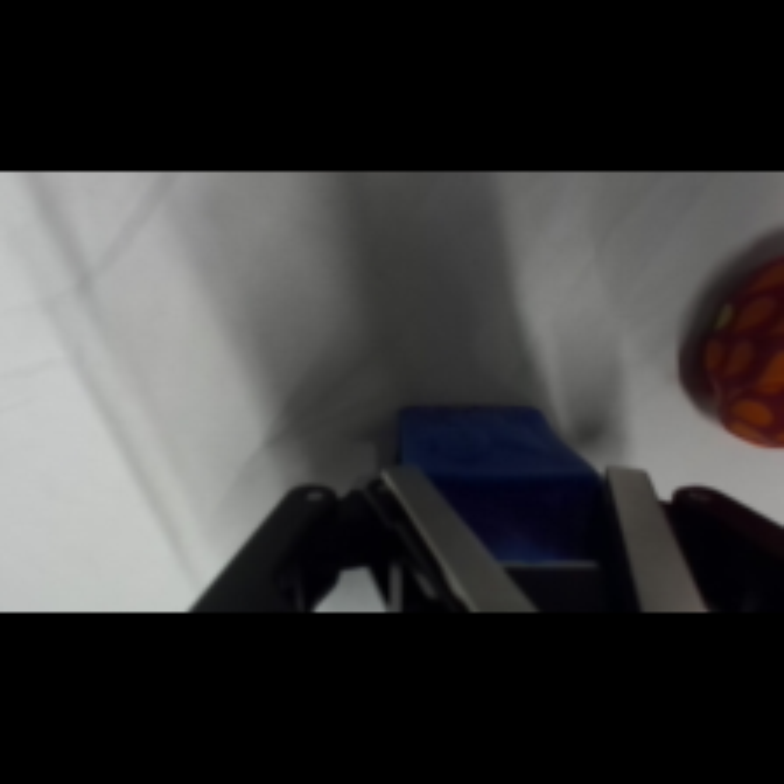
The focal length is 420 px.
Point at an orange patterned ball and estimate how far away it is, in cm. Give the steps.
Position in the image: (743, 355)
Opposite edges: (743, 288), (743, 439)
Apparent size = 439 - 288 = 151 px
True size: about 5.1 cm
Distance = focal length * true size / apparent size = 420 * 5.1 / 151 = 14.2 cm
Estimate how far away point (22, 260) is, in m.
0.149
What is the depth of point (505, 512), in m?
0.115
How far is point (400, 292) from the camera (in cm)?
15.2
